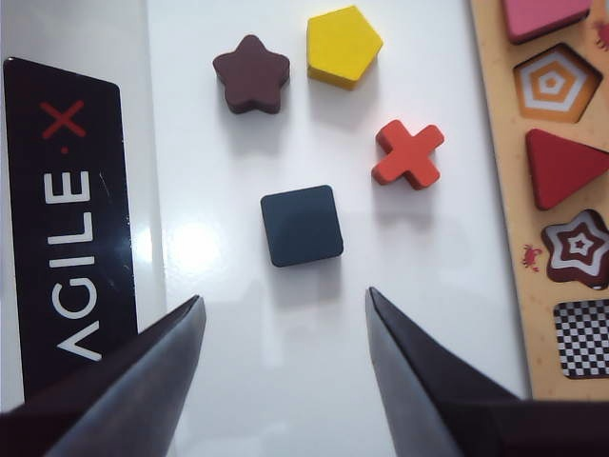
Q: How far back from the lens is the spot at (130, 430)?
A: About 73 mm.
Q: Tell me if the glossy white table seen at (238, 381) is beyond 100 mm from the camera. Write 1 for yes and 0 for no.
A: 1
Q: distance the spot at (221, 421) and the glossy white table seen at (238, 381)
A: About 19 mm.
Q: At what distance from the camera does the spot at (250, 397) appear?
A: About 197 mm.
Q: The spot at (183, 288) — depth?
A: About 198 mm.
